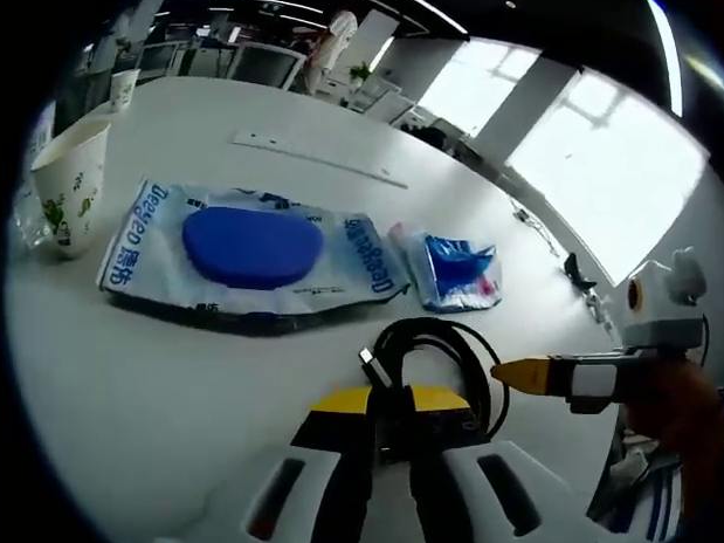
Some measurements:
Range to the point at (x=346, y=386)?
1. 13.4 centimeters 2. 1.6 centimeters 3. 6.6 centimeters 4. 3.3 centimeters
1. 13.4 centimeters
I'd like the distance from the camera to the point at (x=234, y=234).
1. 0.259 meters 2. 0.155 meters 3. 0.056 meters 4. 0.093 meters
2. 0.155 meters
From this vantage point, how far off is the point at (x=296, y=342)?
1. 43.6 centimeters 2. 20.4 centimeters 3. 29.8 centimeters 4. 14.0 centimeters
4. 14.0 centimeters
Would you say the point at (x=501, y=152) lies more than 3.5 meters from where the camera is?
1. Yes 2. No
2. No
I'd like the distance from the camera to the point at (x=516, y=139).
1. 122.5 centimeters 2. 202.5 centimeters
2. 202.5 centimeters
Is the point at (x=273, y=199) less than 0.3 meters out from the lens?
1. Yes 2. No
1. Yes
